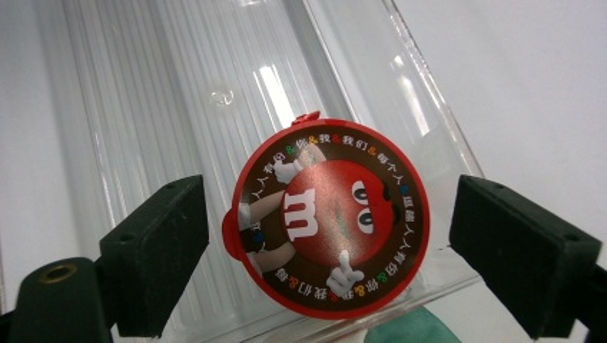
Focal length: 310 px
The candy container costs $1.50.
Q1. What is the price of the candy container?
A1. $1.50

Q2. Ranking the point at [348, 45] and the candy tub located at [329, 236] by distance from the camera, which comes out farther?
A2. The point at [348, 45].

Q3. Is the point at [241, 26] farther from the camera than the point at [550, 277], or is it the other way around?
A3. The point at [241, 26].

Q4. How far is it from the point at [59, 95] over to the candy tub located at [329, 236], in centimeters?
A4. Approx. 19.0 cm.

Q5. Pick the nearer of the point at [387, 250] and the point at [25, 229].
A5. The point at [387, 250].

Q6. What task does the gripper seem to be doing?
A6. It seems to be picking up or placing a round candy container at a clear plastic tray.

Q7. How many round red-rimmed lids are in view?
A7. Just one

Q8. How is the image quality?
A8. Slightly soft and grainy, with some glare

